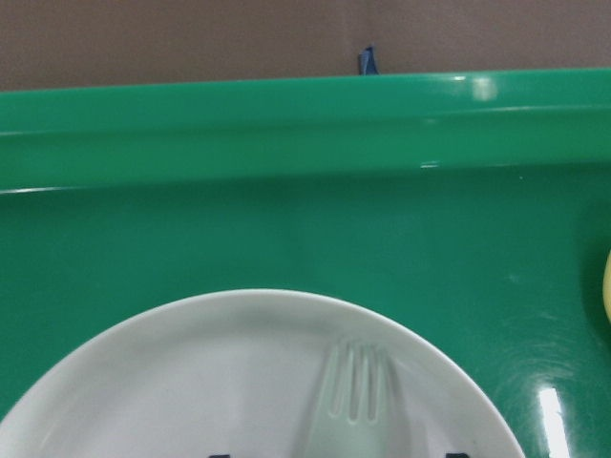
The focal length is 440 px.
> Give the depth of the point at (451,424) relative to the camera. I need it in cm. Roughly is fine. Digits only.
15
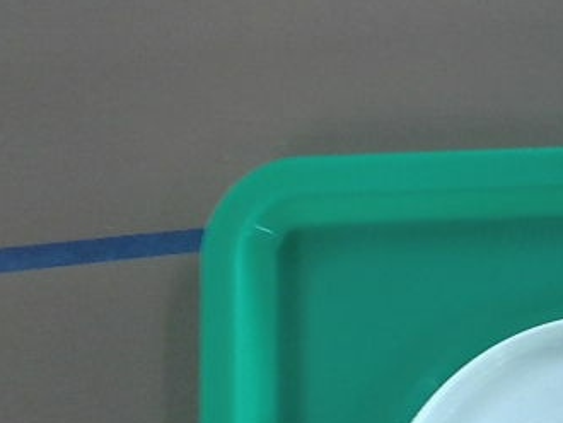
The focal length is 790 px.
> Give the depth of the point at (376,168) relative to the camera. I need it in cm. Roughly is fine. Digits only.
29
